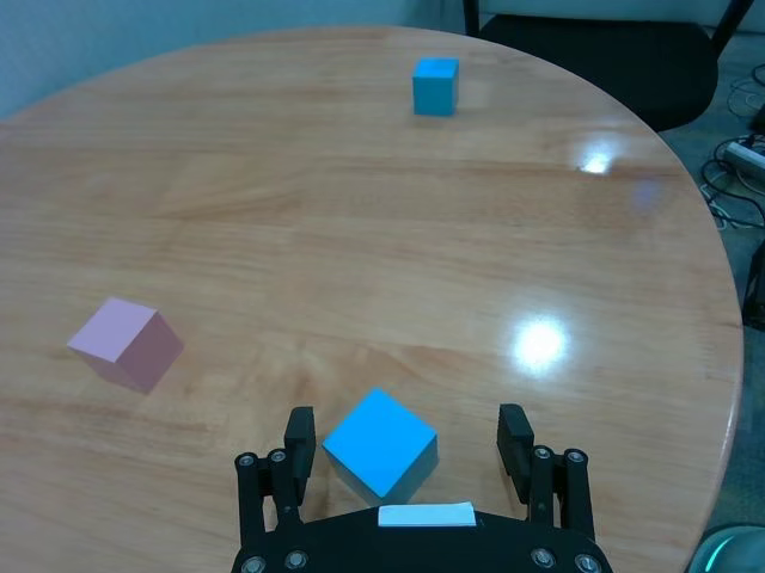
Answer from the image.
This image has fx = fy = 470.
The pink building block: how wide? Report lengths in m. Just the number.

0.04

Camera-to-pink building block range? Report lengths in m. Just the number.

0.21

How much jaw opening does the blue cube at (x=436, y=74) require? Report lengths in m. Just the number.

0.03

